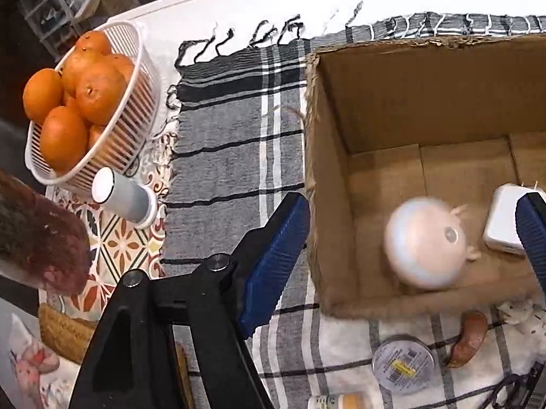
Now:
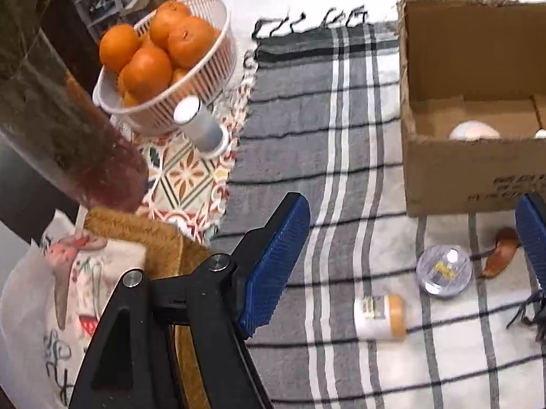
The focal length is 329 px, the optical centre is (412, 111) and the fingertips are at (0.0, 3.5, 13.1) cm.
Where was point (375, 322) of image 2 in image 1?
out of view
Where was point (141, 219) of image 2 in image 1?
[86, 314]
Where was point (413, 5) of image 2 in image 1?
[332, 56]
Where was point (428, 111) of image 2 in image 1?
[374, 167]
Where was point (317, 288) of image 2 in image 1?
[270, 378]
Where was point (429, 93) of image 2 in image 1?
[372, 143]
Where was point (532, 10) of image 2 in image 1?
[510, 46]
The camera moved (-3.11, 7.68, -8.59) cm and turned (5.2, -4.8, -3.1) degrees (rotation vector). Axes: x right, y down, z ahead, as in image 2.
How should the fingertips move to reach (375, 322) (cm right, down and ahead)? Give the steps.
Match in image 1: out of view, so can't triangulate
Depth by eye ≈ 22.0 cm
Right of the camera ≈ -2.9 cm
Down from the camera ≈ 16.7 cm
Offset = (right, down, depth) - fingertips = (-2.9, 16.7, 22.0) - (0.0, 3.5, 13.1) = (-2.9, 13.2, 8.9) cm
Between the fingers? no
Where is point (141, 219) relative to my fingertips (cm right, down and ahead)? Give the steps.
Match in image 1: (86, 314)
Lens distortion: too large to triangulate
Depth by eye ≈ 20.4 cm
Right of the camera ≈ -23.8 cm
Down from the camera ≈ 9.5 cm
Offset = (right, down, depth) - fingertips = (-23.8, 9.5, 20.4) - (0.0, 3.5, 13.1) = (-23.8, 6.0, 7.3) cm
Between the fingers? no
